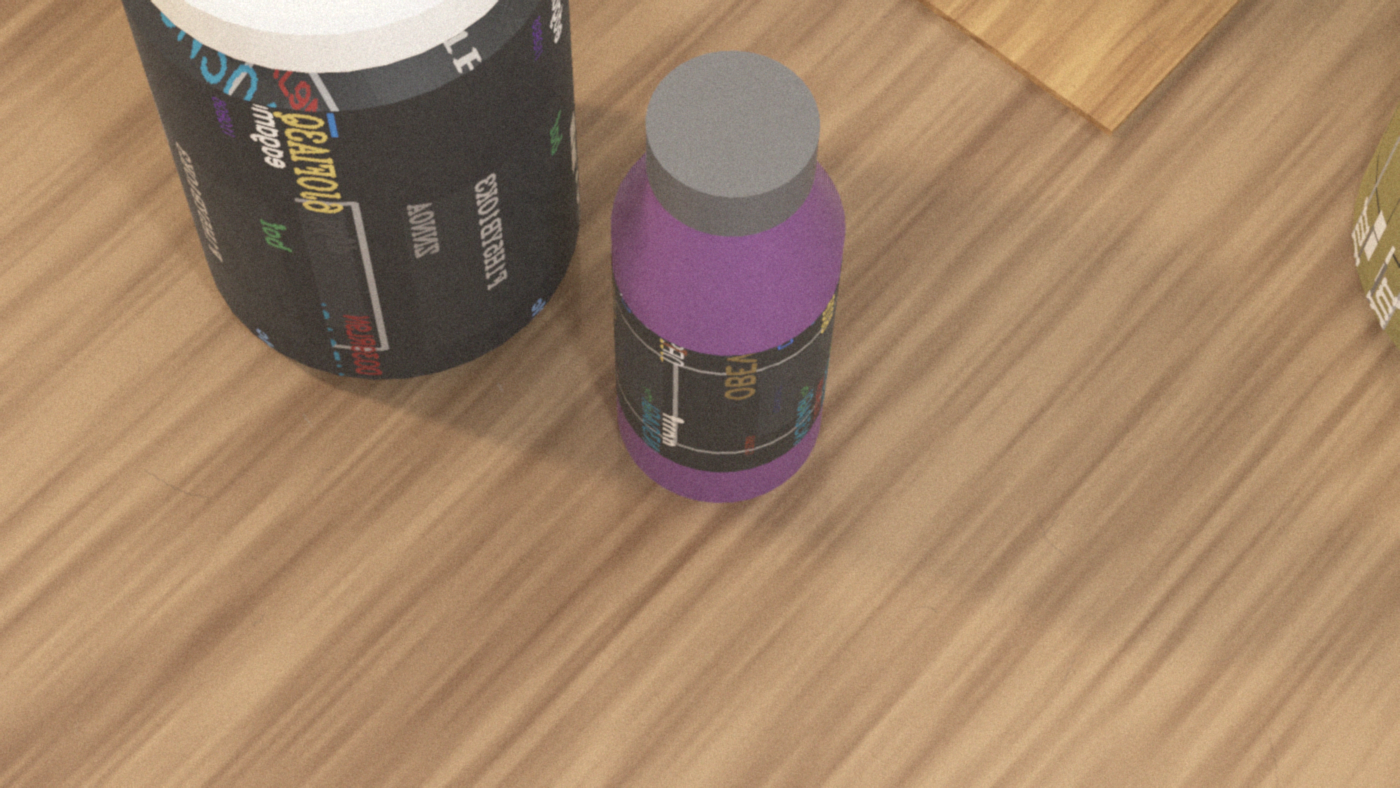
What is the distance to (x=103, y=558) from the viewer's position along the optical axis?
1.646 ft

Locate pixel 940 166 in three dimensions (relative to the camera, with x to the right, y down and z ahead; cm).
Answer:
(5.4, -5.1, 54.8)

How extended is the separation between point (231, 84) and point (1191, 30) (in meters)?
0.239

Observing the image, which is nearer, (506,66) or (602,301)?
(506,66)

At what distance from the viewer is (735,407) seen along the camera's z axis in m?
0.470

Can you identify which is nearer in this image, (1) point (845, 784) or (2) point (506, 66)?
(2) point (506, 66)

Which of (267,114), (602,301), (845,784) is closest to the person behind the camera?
(267,114)

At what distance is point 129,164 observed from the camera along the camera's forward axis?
54.5 cm

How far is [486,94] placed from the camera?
43.9 cm

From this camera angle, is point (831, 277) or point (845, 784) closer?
point (831, 277)

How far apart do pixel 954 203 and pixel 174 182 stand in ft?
0.566

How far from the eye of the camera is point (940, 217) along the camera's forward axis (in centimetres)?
54.2

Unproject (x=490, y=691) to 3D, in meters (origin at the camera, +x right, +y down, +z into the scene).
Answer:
(-0.042, 0.059, 0.490)

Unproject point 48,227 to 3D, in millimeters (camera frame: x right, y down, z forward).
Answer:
(-142, -36, 537)

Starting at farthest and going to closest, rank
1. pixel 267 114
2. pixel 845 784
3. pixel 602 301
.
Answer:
pixel 602 301, pixel 845 784, pixel 267 114

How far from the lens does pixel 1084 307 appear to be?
532 mm

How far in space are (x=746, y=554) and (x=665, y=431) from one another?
3.5cm

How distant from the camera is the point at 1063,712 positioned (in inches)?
19.27

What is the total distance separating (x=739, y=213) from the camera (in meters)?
0.419

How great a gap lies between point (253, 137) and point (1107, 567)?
0.637 feet

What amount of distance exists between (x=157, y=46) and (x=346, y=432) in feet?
0.367

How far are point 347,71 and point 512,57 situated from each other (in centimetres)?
3.2

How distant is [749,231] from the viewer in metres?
0.425
